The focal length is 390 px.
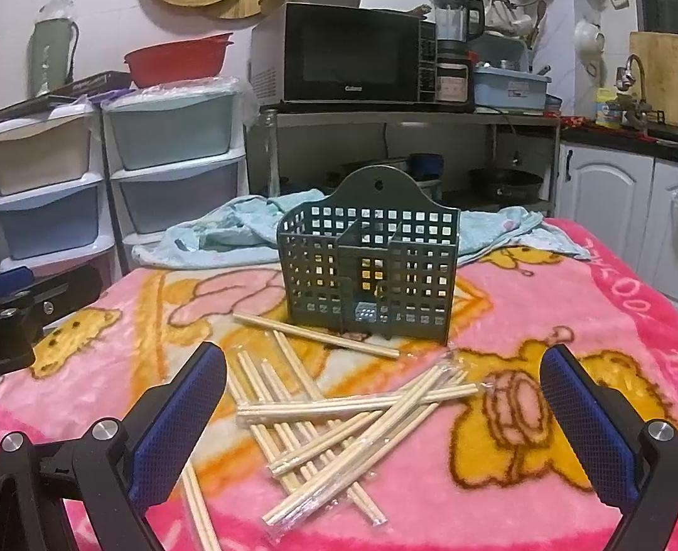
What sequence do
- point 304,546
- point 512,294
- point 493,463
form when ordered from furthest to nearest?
point 512,294 > point 493,463 > point 304,546

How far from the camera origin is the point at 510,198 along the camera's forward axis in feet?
4.44

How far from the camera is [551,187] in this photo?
1.41 m

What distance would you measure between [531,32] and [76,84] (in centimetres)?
182.1

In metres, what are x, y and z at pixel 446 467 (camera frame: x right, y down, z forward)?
(0.070, 0.135, 0.237)

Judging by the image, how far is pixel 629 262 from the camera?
1171 millimetres

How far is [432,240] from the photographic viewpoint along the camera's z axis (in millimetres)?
406

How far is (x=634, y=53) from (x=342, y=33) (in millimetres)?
1549

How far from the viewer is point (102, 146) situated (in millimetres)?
765

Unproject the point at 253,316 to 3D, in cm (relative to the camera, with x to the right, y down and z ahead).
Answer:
(-9.5, 4.6, 42.3)

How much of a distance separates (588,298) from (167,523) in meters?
0.50

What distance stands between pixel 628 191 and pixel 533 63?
878mm

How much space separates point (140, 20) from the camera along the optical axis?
2.869ft

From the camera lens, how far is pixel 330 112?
0.91 meters

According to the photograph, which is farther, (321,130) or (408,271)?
(321,130)

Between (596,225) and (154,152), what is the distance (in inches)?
60.47

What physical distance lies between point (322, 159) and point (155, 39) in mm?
717

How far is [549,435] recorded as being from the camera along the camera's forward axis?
0.808 ft

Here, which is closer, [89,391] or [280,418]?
[280,418]

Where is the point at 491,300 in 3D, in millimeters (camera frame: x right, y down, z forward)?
(186, 32, 447)

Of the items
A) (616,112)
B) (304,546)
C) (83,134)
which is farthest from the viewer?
(616,112)

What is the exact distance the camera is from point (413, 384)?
1.043 ft

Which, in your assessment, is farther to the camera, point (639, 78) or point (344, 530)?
point (639, 78)
